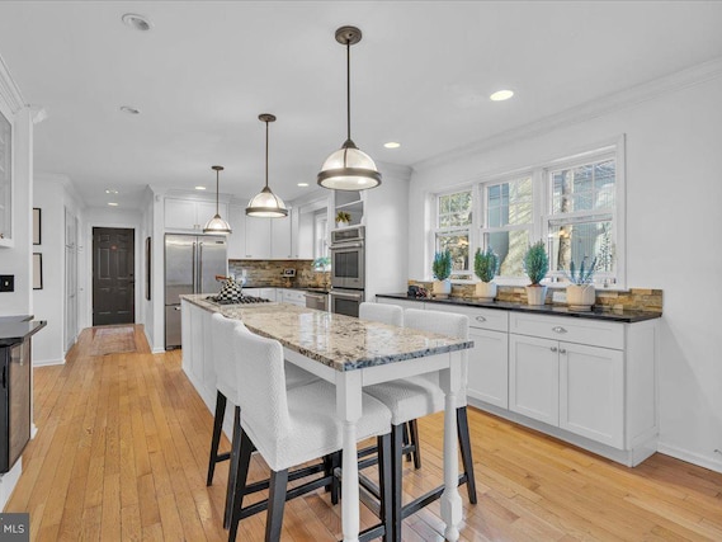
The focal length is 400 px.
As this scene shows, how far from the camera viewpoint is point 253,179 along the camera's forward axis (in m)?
5.47

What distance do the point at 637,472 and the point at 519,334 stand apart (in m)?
1.08

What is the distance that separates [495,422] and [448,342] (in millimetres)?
1896

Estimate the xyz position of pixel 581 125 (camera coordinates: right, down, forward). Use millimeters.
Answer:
(1736, -1151, 3210)

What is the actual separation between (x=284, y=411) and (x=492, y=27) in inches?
82.9

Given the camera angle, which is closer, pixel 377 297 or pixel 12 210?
pixel 12 210

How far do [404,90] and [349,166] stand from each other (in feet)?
3.48

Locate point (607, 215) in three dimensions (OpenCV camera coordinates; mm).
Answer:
(1929, -439, 3205)

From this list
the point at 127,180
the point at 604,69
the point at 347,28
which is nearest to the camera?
the point at 347,28

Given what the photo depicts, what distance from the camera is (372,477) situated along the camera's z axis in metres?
2.37

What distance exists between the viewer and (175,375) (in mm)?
4554

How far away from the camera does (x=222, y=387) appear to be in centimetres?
214

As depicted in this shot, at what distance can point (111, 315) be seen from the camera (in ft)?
26.4

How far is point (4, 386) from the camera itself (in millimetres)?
1921

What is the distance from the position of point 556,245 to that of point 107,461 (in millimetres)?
3780

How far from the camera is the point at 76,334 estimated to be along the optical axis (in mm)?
6573

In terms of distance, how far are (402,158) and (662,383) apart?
304cm

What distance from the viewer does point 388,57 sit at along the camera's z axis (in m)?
2.34

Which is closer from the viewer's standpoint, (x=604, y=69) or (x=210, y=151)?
(x=604, y=69)

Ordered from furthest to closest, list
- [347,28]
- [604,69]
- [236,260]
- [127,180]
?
[236,260]
[127,180]
[604,69]
[347,28]

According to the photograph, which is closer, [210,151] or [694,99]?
[694,99]

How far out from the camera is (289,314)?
279cm

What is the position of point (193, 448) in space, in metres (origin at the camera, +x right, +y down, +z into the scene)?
(-1.16, 1.23, 2.73)
